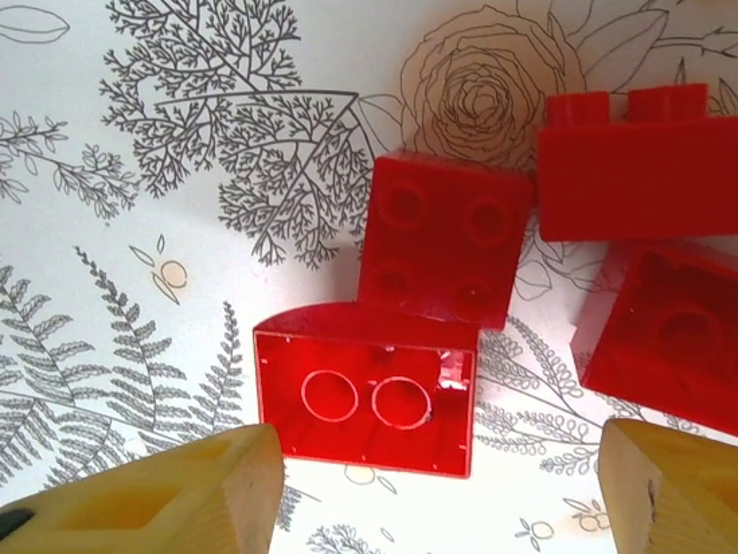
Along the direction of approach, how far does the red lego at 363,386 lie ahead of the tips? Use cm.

Roughly 2.1cm ahead of the tips.

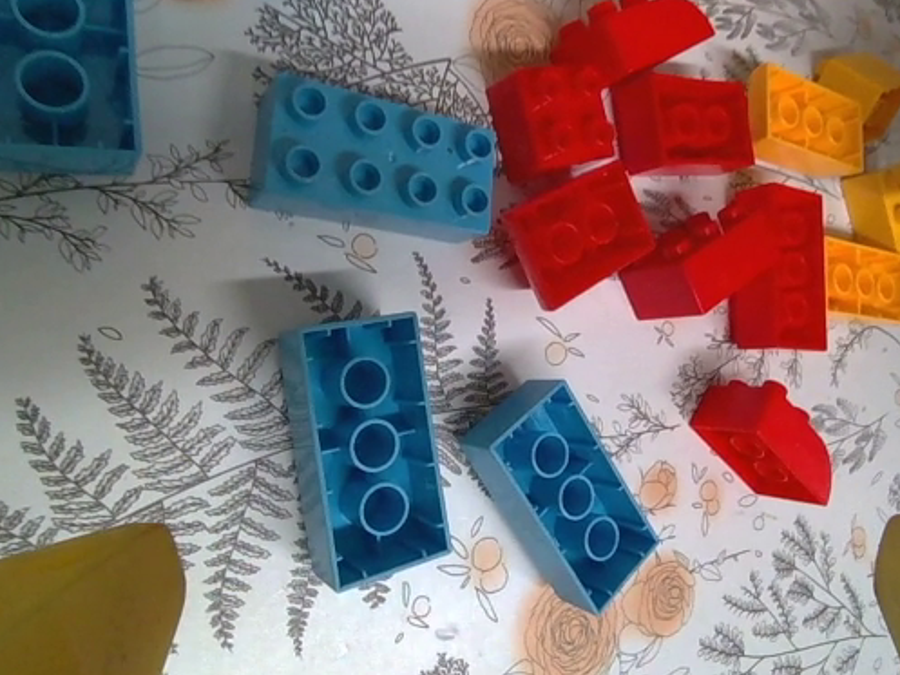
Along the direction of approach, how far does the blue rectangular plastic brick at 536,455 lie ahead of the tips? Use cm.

Roughly 10.0cm ahead of the tips.

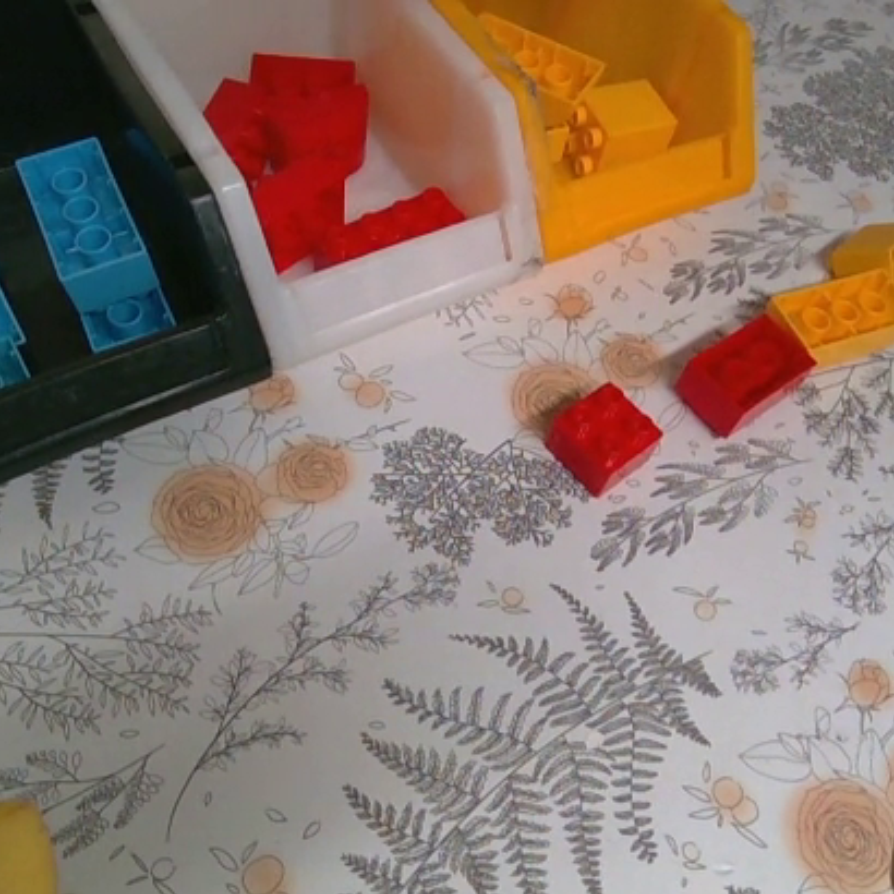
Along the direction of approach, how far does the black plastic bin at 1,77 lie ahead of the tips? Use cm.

Roughly 31.6cm ahead of the tips.

